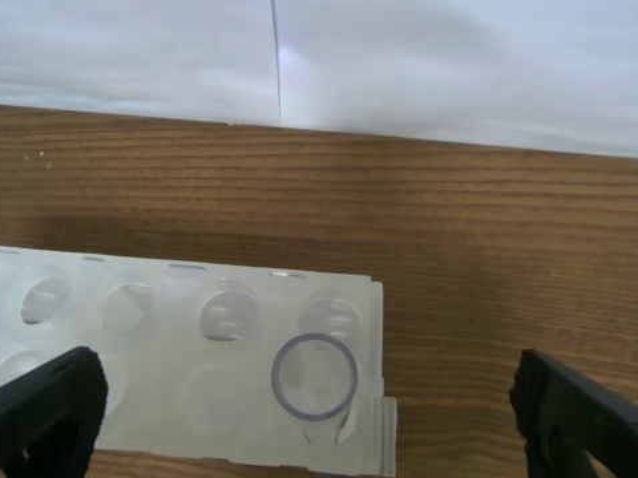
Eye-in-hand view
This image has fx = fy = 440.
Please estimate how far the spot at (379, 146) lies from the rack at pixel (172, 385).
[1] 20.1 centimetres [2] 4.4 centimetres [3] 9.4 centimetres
1
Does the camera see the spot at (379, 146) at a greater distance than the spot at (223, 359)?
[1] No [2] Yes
2
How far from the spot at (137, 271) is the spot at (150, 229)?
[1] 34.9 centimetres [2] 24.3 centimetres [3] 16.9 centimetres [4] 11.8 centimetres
4
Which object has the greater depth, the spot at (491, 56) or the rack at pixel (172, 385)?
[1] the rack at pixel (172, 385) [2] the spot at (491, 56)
2
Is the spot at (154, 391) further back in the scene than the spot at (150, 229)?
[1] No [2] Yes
1
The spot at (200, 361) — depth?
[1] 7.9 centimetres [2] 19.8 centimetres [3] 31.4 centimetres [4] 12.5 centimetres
4
